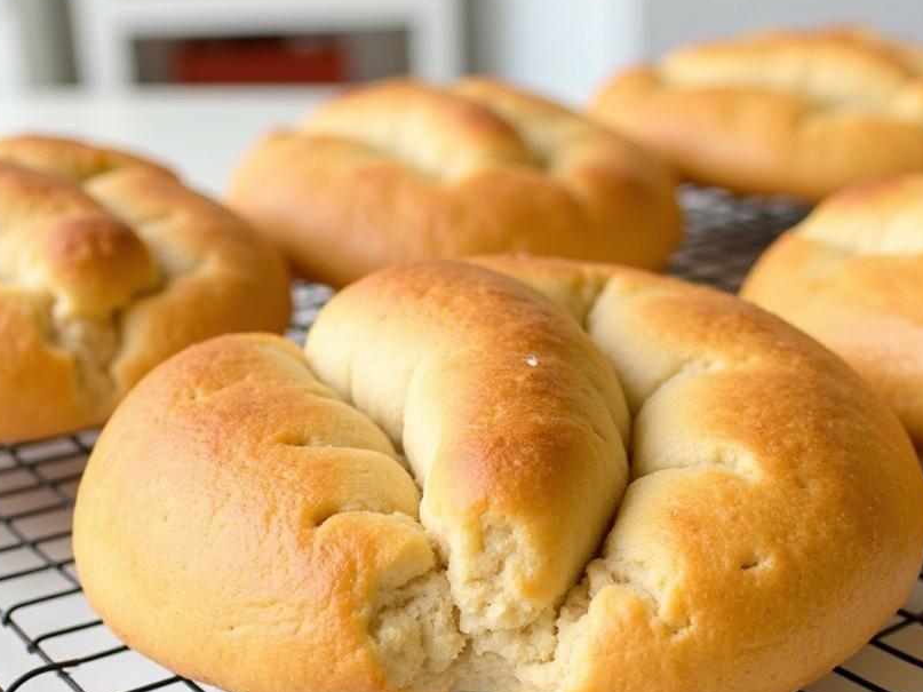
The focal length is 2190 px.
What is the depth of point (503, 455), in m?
0.849
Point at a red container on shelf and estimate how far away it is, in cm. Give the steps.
Position in the image: (261, 61)
Edge pixels: (172, 61), (344, 61)
Apparent size = 344 - 172 = 172 px
True size ~ 24.0 cm
Distance = focal length * true size / apparent size = 2190 * 24.0 / 172 = 305.6 cm
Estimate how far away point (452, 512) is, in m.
0.840
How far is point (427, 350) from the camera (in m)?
0.940
